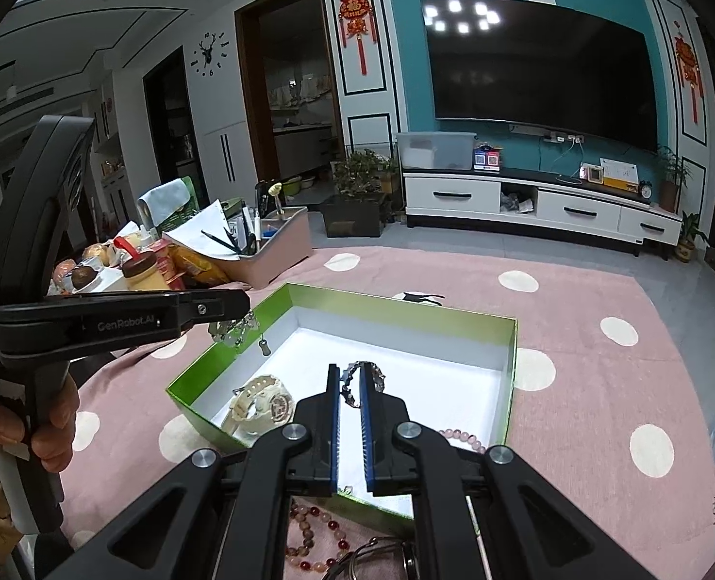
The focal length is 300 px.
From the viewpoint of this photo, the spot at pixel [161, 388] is 0.32 m away.
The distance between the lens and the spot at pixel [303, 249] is 0.60 m.
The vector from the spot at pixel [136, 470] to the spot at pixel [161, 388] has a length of 0.13 m.
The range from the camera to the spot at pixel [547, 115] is 1.37 m.
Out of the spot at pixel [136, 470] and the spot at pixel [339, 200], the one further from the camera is the spot at pixel [339, 200].
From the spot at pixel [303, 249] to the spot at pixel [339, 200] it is 1.38 m.
